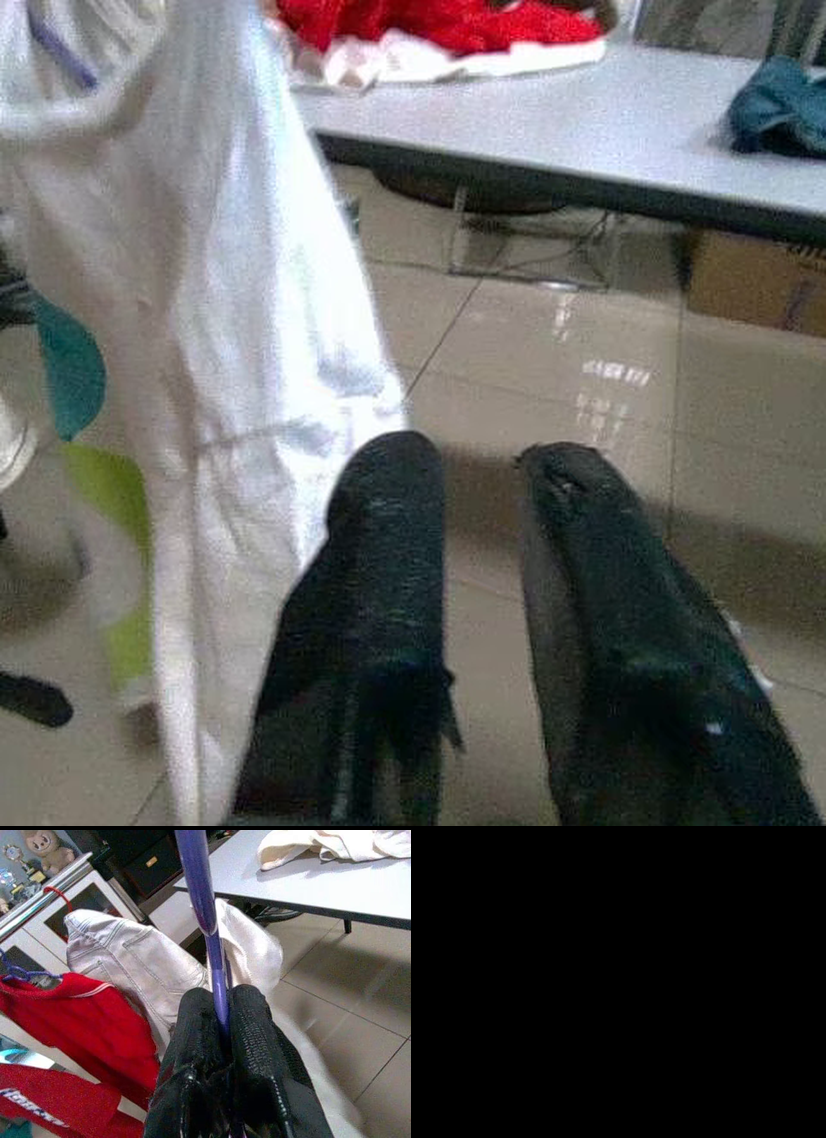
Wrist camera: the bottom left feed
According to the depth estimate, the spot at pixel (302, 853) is 20.1in from the camera.
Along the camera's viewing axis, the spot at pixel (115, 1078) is 27.1in out.
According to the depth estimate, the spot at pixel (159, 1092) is 2.4in from the camera.
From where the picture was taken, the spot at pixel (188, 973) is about 19.9in away.
